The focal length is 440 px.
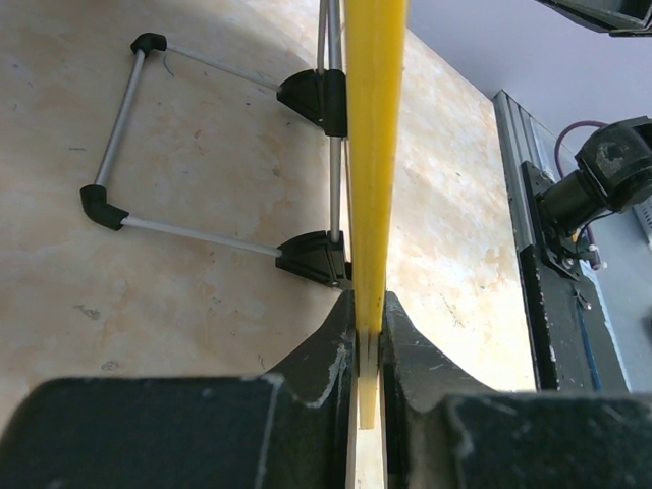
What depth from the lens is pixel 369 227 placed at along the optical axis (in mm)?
81

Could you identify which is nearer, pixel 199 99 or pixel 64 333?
pixel 64 333

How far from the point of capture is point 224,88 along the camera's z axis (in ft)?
1.097

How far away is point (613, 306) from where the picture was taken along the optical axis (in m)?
0.519

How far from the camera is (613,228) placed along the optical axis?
695 mm

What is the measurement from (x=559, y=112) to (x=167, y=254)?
0.771 m

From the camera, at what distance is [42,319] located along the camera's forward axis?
0.189 m

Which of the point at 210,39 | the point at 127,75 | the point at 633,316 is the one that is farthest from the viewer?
the point at 633,316

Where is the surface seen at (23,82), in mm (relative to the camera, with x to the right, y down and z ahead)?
(-158, -86, 246)

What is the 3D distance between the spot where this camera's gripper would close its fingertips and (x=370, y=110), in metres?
0.095

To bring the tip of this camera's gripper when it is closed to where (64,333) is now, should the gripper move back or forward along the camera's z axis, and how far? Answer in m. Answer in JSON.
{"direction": "forward", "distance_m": 0.042}

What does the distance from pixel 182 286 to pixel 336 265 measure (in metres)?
0.081

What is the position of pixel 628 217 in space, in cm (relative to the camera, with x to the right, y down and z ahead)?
(57.8, -5.2, 78.3)

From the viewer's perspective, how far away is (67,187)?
0.226 meters

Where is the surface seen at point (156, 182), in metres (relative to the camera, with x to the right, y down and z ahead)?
(-0.094, -0.035, 0.257)

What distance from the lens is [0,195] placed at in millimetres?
208

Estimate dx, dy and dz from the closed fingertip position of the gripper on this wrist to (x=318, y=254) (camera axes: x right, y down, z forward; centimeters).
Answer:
(-1.8, -1.4, 9.2)

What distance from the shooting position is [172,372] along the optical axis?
8.02 inches

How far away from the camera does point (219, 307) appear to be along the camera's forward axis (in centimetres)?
23.4

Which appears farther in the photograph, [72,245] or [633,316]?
[633,316]

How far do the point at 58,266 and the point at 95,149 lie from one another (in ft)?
0.245

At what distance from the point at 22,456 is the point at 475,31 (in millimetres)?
800

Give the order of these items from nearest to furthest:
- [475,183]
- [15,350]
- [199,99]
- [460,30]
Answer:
[15,350]
[199,99]
[475,183]
[460,30]

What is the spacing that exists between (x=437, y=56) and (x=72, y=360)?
0.643 metres

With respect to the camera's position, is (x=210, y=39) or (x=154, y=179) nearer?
(x=154, y=179)

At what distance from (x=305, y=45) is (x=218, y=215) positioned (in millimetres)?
251

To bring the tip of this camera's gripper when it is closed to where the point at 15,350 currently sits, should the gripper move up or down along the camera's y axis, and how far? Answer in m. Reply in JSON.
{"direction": "down", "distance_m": 0.021}
